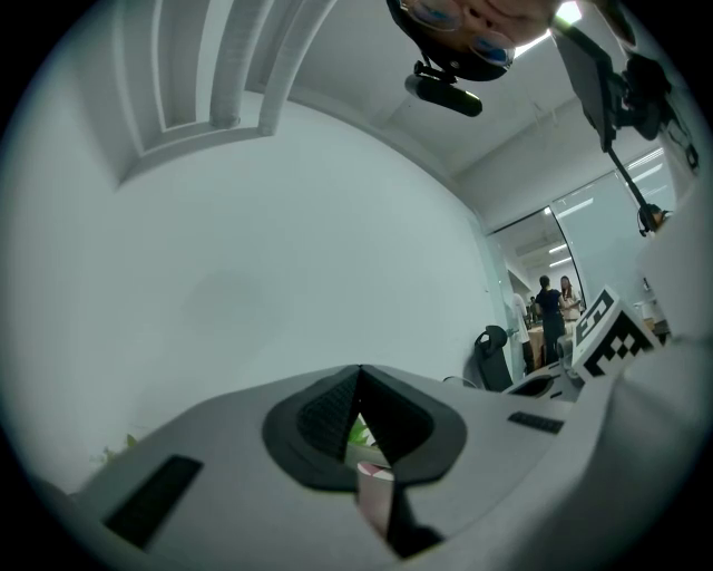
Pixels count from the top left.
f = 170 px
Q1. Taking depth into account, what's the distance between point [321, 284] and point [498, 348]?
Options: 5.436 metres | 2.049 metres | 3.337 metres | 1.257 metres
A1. 1.257 metres

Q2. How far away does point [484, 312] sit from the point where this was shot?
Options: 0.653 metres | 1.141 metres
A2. 1.141 metres

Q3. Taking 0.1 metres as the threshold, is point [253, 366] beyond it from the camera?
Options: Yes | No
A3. Yes

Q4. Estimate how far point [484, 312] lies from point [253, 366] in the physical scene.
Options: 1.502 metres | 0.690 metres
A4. 1.502 metres

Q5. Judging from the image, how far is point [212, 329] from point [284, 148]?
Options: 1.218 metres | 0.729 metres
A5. 0.729 metres

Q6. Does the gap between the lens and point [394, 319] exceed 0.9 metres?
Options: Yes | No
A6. No

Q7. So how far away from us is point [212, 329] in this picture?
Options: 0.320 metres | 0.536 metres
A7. 0.320 metres

